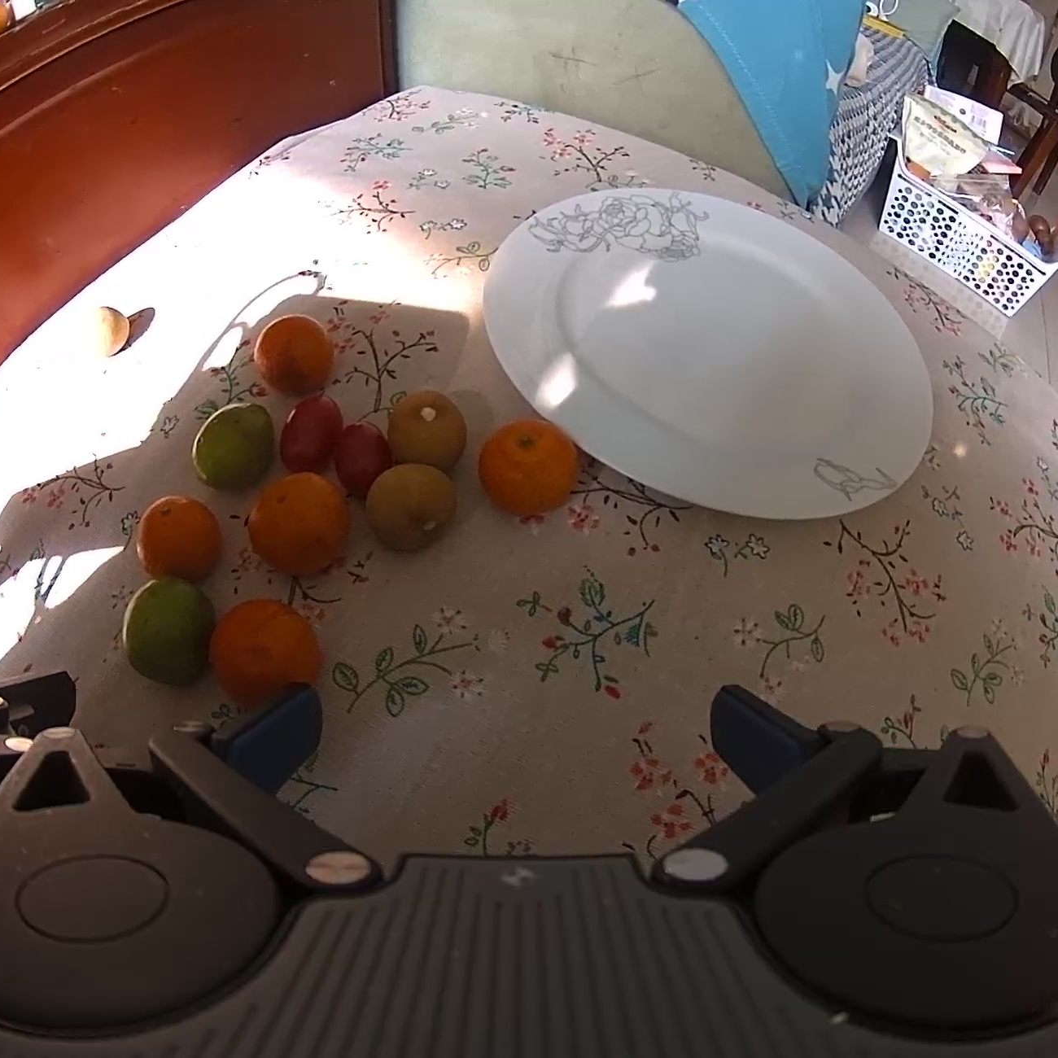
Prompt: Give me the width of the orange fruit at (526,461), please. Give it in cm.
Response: 3.2

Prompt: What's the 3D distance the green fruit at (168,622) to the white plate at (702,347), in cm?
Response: 22.8

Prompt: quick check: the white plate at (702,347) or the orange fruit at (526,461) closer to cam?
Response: orange fruit

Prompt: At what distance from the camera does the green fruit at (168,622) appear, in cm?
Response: 15.7

